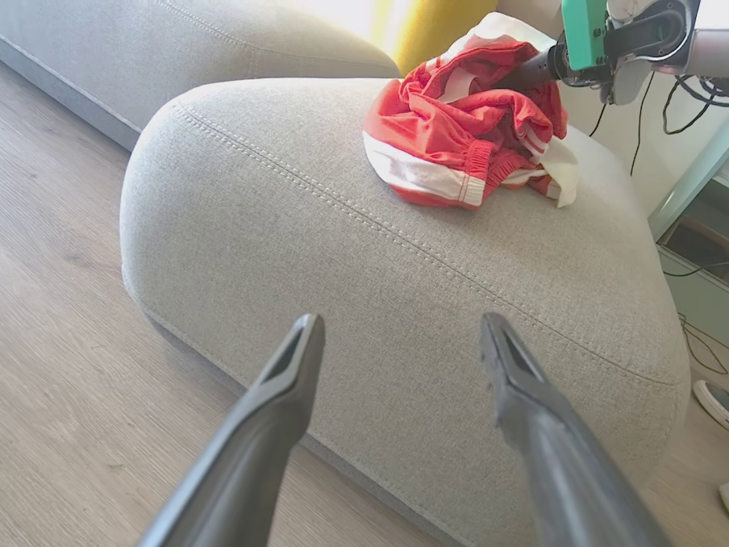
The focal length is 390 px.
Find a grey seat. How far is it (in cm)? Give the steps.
Location: (384, 266)
Opposite edges: (177, 97), (668, 448)
Size in the image = √((668 − 177)² + (448 − 97)²) = 604 px
Actual size ≈ 49.2 cm
Depth = focal length × actual size ÷ size in the image = 390 × 49.2 ÷ 604 = 31.8 cm
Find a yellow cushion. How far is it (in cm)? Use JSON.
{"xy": [431, 29], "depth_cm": 92.4}
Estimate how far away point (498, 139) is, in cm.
34.3
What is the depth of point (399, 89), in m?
0.330
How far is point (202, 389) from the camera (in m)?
0.471
